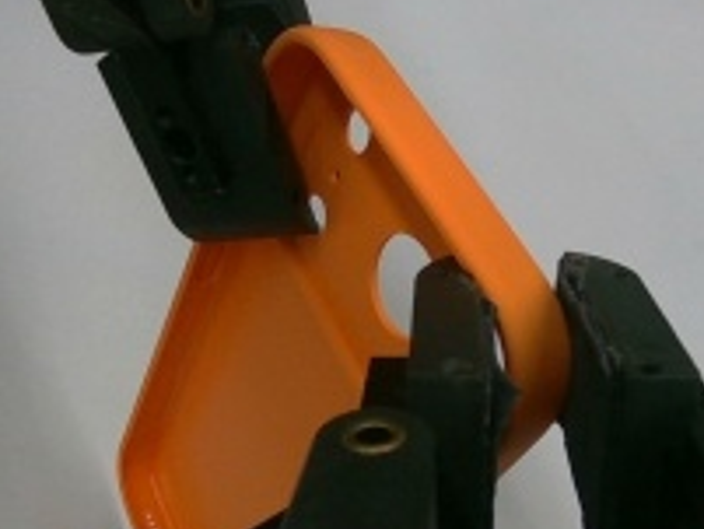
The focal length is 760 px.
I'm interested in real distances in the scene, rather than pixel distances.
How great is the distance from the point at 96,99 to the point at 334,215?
0.754 ft

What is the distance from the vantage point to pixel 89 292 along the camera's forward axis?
278 mm

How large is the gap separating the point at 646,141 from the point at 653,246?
2.50 inches

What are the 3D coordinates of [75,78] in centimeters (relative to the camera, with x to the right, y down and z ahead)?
(-10.9, -7.5, 32.4)

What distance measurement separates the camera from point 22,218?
288 mm

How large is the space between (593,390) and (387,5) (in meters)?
0.336

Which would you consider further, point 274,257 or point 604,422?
point 274,257

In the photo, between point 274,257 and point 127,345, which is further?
point 127,345

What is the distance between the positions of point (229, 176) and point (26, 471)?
17.1 cm

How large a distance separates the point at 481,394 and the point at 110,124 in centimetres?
27.6

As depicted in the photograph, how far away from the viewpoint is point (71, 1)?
4.02 inches

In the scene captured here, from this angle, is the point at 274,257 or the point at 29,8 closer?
the point at 274,257

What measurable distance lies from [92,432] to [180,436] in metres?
0.076

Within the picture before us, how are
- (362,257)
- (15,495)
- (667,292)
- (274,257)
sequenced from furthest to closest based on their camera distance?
(667,292), (15,495), (274,257), (362,257)

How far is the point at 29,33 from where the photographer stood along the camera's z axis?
0.333 meters

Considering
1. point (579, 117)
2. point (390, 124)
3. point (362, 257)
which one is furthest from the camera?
point (579, 117)

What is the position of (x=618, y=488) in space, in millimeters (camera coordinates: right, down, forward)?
(26, 22, 71)

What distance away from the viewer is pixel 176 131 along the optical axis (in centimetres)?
11.0

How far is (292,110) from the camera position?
122 mm

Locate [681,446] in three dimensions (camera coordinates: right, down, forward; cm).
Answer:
(3.1, 1.7, 6.8)

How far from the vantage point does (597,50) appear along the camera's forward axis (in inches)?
15.43

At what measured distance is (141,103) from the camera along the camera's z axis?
0.109 metres

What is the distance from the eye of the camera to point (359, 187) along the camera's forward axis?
0.364ft
